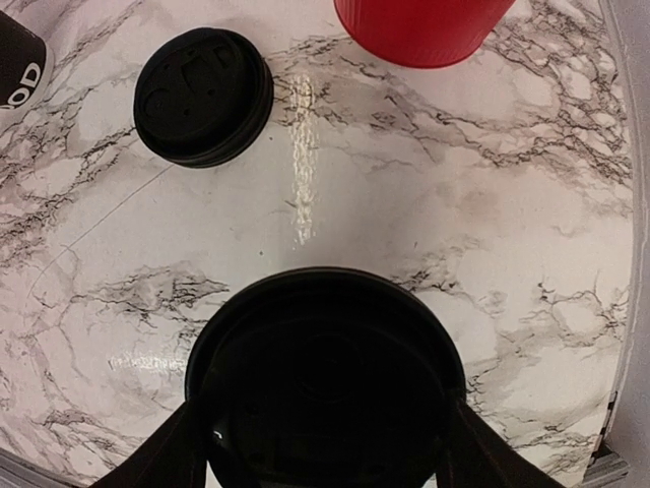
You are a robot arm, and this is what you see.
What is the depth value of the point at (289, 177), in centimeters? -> 20.5 centimeters or so.
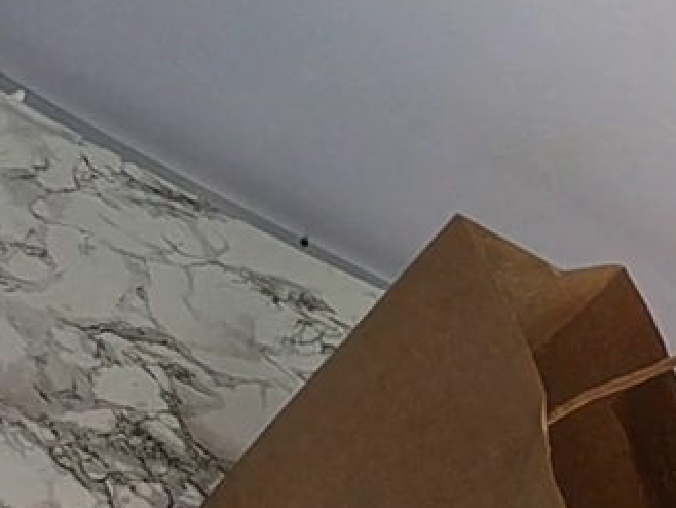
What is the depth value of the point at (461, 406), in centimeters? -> 26.8 centimeters or so.
